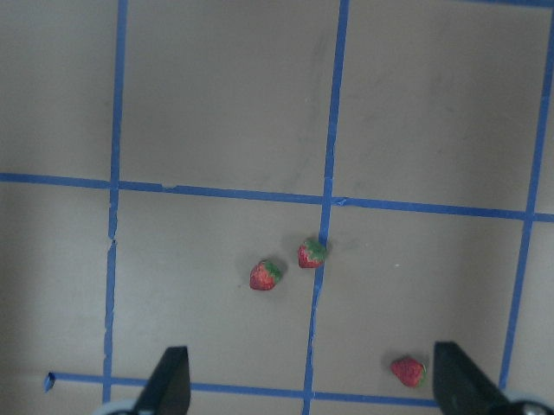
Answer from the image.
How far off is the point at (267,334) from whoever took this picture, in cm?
About 48.3 cm from the camera.
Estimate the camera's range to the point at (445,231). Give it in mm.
Estimated at 470 mm.
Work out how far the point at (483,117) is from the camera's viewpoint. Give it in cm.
45.7 cm.
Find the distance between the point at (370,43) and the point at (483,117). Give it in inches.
About 6.0 in apart.
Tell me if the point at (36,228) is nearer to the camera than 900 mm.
yes
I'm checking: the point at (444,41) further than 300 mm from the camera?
yes
